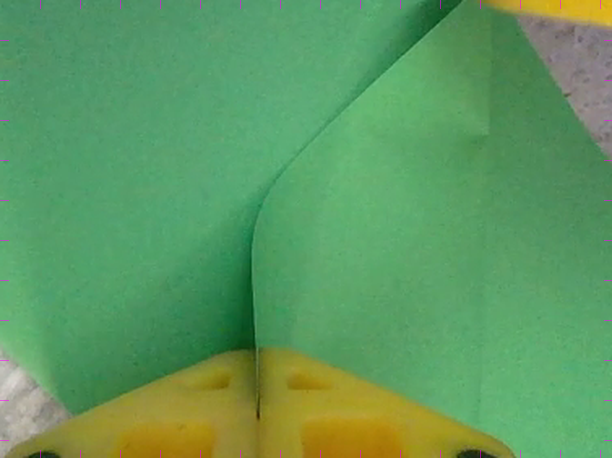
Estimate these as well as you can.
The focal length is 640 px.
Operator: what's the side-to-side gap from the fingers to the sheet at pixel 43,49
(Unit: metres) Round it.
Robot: left 0.03
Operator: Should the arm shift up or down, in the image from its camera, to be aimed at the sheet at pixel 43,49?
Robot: up
